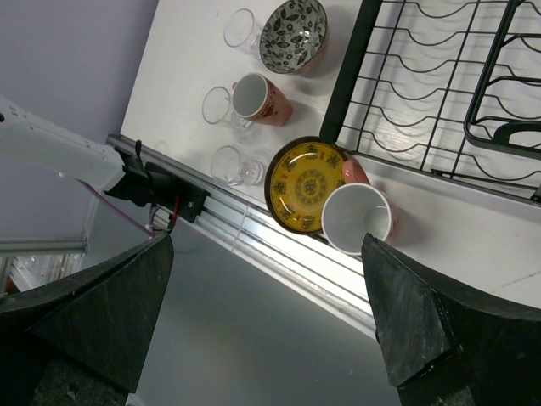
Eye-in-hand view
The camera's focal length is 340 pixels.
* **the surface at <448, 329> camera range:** 7 cm
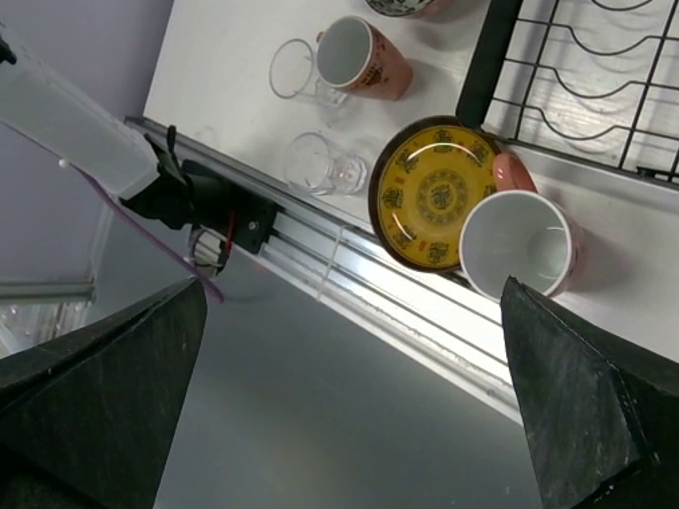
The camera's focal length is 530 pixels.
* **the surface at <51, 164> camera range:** 82 cm
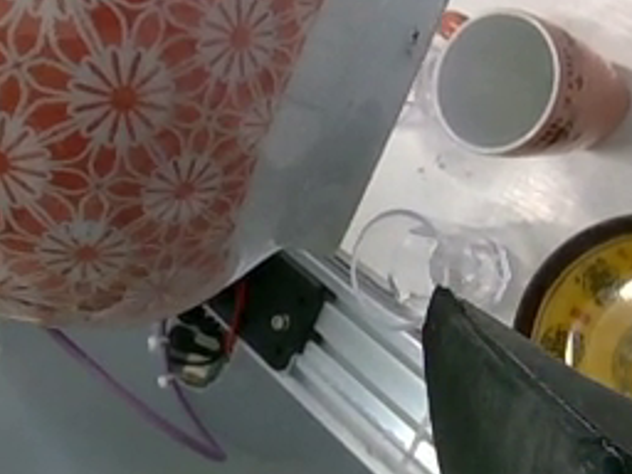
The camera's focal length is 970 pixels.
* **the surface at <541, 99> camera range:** 45 cm
